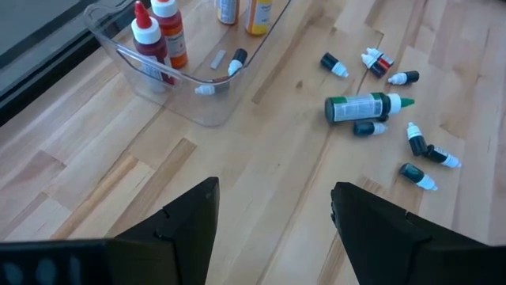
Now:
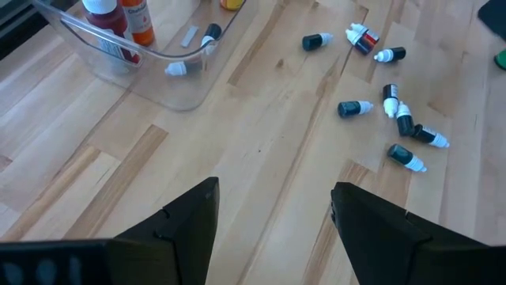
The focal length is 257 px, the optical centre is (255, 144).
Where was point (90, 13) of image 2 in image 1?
[138, 42]
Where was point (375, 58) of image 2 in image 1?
[390, 81]
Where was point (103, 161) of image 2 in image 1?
[140, 169]
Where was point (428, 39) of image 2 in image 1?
[443, 62]
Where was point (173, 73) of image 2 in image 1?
[203, 92]
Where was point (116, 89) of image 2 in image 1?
[153, 106]
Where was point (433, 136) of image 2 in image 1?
[445, 156]
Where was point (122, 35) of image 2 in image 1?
[163, 61]
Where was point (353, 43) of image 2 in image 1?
[368, 66]
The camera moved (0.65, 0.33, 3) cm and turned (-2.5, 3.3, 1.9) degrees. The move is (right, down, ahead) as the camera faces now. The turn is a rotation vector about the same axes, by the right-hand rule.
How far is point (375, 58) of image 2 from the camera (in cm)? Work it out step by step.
Match in image 1: (390, 81)
Lens distortion: small
Without the rotation = (390, 81) rotated by (2.5, -3.3, -1.9) degrees = (371, 67)
Disparity in y = 67 − 58 = 9 px, too small to triangulate
Estimated depth ≈ 38.6 cm
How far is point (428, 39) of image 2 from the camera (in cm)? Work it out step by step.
Match in image 1: (443, 62)
Lens distortion: small
Without the rotation = (443, 62) rotated by (2.5, -3.3, -1.9) degrees = (421, 47)
Disparity in y = 47 − 39 = 8 px, too small to triangulate
Estimated depth ≈ 43.1 cm
